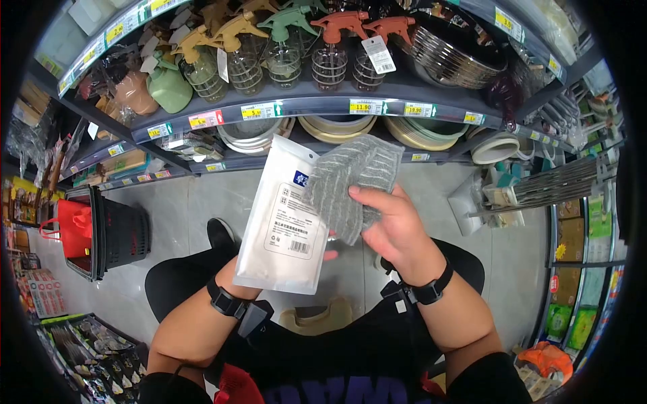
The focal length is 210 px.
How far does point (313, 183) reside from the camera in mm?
249

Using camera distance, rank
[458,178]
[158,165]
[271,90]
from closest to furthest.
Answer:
[271,90] < [158,165] < [458,178]

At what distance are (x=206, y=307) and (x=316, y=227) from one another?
0.21m

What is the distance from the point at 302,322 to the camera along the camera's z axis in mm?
655

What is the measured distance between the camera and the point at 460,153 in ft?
2.66

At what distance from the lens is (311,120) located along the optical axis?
62.1cm

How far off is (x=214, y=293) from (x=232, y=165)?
0.62 metres

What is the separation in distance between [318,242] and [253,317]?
0.495 ft

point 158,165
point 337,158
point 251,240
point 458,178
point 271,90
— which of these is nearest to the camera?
point 251,240

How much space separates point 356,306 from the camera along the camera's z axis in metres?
0.84

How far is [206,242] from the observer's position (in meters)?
0.83

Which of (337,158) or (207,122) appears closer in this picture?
(337,158)

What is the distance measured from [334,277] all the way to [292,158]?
2.313ft

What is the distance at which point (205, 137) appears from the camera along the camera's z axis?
627 millimetres

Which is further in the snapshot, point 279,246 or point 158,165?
point 158,165

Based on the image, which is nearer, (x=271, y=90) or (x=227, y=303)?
(x=227, y=303)

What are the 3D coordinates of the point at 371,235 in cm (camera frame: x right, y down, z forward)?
(7.3, 5.7, 27.3)

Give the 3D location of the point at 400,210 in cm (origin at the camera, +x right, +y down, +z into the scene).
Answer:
(9.6, 2.0, 22.6)

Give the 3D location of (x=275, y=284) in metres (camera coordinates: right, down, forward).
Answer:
(-0.058, 0.124, 0.260)

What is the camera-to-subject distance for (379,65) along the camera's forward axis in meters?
0.32

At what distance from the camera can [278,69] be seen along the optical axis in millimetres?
419

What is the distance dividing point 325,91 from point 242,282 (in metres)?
0.41

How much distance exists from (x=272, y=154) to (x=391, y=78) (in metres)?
0.35
